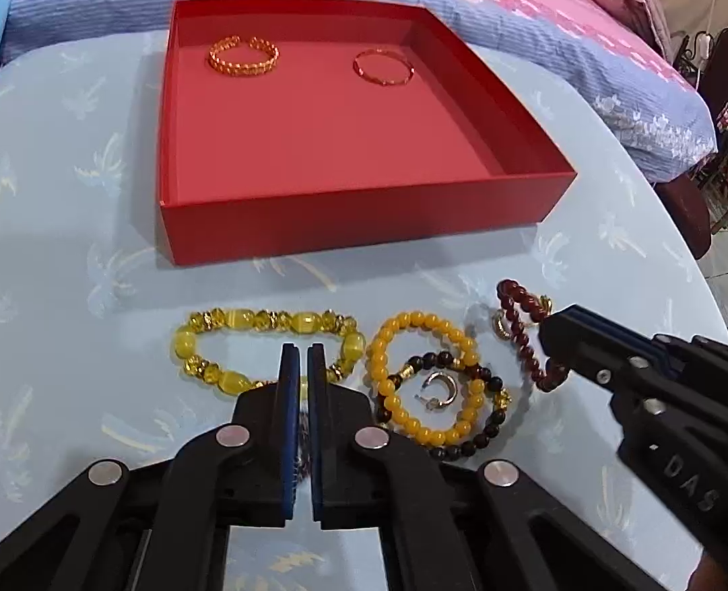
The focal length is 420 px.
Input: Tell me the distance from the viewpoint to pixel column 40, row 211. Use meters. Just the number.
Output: 0.187
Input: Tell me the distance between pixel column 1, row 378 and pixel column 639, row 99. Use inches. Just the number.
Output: 32.3
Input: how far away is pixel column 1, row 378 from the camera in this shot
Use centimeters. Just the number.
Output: 14.0
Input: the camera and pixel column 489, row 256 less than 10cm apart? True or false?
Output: False
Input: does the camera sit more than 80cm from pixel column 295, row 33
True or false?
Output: False
